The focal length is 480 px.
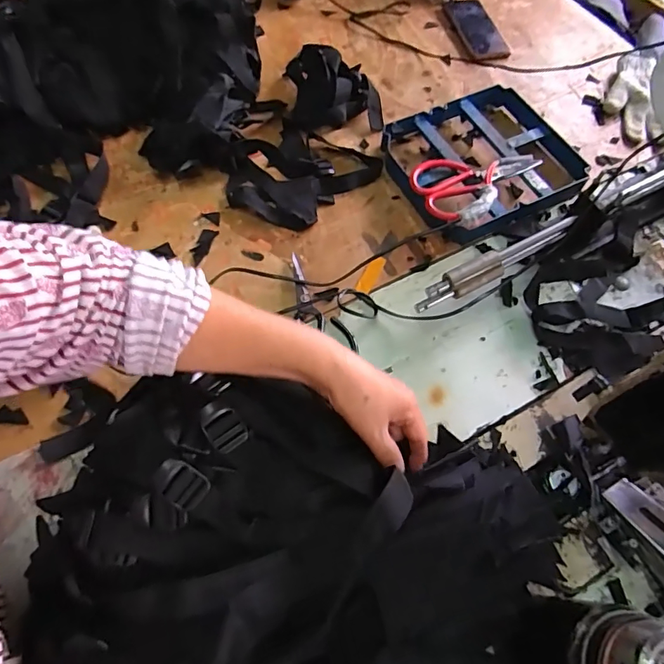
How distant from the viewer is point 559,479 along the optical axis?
0.538m

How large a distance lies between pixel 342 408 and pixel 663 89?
1.281 feet

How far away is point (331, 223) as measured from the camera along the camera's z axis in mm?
687

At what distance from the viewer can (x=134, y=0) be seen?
743 millimetres

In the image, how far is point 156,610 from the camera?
35.5cm

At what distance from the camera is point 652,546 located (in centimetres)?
47.5

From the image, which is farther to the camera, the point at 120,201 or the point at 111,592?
the point at 120,201

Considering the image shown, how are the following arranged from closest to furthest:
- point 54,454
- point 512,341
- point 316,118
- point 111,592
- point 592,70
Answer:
point 111,592, point 54,454, point 512,341, point 316,118, point 592,70

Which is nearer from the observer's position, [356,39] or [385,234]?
[385,234]

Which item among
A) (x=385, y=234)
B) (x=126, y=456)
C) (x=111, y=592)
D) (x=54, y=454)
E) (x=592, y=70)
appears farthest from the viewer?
(x=592, y=70)

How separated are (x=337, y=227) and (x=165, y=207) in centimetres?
24.6

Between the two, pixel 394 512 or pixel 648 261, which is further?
pixel 648 261

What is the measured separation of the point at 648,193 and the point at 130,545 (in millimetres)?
785

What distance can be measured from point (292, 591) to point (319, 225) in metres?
0.473

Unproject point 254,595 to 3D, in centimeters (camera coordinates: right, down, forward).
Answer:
(-5.8, 19.8, 36.0)

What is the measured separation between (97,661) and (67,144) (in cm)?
66.1

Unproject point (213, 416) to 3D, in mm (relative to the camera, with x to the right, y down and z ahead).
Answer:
(-95, 68, 389)

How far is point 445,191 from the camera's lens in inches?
26.46

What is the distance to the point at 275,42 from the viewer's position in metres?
0.903

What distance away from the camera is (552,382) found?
1.929ft

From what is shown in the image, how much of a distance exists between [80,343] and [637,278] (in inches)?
27.00

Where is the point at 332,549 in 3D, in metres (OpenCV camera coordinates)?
(0.000, 0.169, 0.373)

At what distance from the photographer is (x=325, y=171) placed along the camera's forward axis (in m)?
0.715
